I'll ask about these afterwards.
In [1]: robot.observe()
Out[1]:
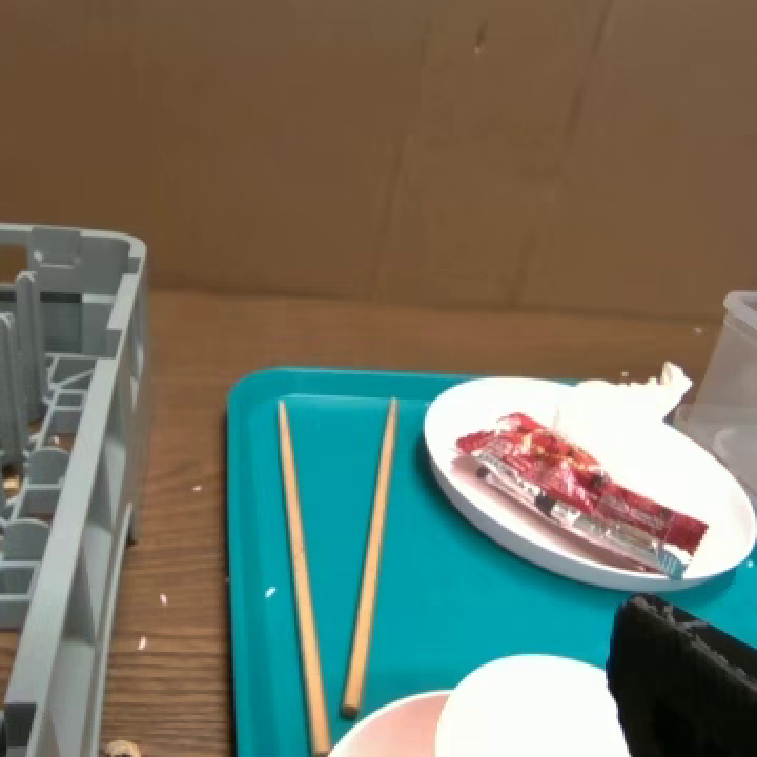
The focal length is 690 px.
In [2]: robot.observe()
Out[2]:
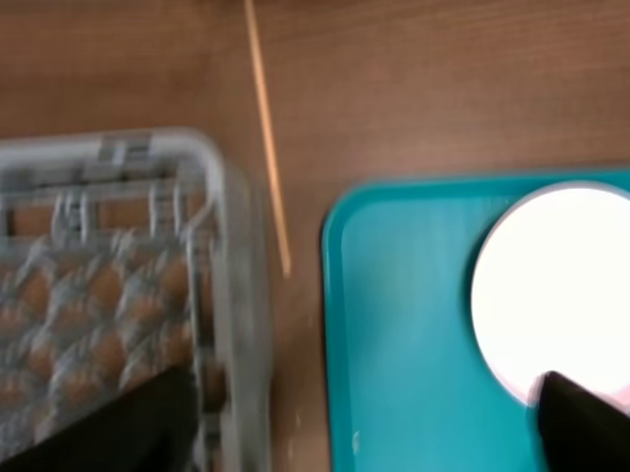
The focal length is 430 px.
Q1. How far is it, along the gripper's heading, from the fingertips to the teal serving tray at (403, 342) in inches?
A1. Approximately 8.1 inches

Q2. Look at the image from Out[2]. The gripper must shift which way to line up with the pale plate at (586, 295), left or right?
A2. Right

